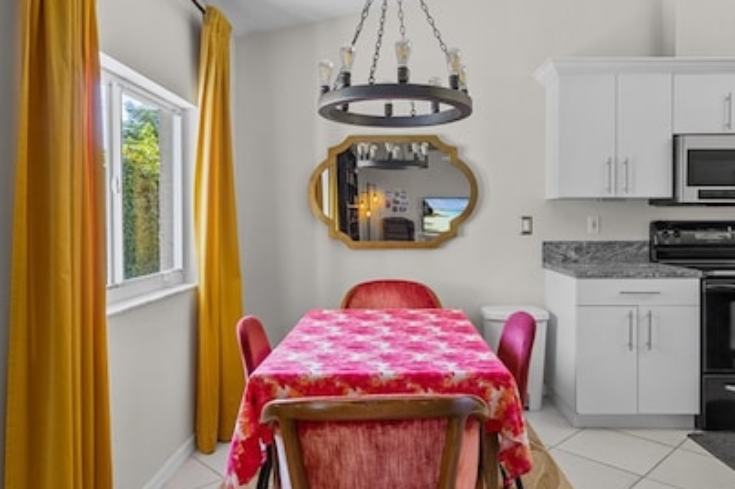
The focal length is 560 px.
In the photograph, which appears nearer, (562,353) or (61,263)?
(61,263)

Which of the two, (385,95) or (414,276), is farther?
(414,276)

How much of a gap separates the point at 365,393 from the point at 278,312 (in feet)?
8.02

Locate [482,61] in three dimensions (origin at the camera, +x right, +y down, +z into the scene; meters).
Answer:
(0.80, -1.27, 3.88)

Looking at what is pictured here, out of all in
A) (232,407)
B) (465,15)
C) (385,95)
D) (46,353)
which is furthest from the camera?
(465,15)

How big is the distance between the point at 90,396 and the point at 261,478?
0.81 meters

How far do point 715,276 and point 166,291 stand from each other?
120 inches

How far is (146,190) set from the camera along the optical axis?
9.77ft

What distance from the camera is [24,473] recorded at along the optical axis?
160 cm

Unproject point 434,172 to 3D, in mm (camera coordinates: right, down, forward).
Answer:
(470, -498, 3884)

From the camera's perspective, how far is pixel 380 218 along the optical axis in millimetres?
3931

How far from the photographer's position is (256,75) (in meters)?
3.99

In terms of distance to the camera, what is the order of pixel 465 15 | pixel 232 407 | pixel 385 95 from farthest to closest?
pixel 465 15 > pixel 232 407 > pixel 385 95

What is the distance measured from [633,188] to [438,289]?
1.42 metres

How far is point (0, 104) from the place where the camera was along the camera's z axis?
1.60 meters

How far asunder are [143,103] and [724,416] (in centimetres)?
366

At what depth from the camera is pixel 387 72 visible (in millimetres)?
3937

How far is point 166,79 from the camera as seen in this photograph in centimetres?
287

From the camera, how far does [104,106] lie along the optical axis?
2.49 m

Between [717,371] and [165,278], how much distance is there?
10.5 feet

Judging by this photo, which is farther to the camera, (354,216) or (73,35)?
(354,216)

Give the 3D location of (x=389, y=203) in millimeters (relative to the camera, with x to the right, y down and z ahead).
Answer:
(156, -287, 3940)

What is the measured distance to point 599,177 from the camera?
11.6 feet
